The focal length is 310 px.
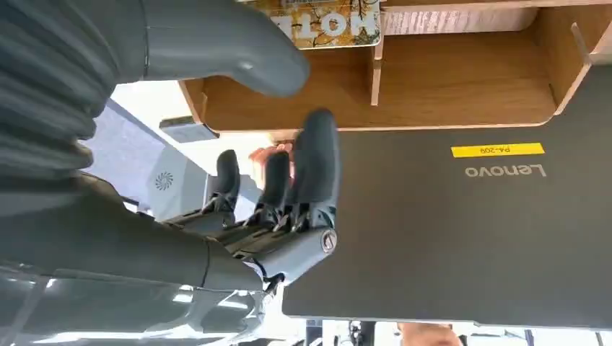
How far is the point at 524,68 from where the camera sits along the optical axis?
0.587 ft

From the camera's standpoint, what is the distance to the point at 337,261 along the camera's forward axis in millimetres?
246

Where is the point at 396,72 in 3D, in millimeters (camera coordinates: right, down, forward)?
(54, -62, 186)

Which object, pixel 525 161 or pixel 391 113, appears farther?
pixel 525 161

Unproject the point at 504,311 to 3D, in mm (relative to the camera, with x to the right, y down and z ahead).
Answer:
(132, 90, 206)

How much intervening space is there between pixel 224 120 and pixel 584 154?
304 millimetres

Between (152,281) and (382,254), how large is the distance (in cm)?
19.8

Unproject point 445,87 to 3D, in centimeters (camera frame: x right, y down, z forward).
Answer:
(8.0, -5.1, 17.9)

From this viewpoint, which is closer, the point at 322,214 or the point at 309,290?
the point at 322,214

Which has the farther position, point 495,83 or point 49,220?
point 495,83

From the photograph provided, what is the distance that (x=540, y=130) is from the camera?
0.963 ft

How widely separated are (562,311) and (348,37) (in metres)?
0.221

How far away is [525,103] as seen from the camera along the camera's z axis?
0.171 metres

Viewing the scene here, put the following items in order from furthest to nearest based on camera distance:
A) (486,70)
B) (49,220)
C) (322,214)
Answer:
(486,70), (322,214), (49,220)

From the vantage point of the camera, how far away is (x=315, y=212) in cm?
13.0

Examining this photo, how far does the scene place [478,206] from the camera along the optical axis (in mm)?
256

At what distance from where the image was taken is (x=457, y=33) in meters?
0.193

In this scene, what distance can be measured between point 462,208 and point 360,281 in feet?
0.346

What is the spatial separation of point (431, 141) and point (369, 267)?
14.4 cm

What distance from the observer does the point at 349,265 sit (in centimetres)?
24.3

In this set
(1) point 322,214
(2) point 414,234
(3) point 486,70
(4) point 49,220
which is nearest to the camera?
(4) point 49,220

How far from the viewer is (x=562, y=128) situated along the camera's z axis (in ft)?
0.955
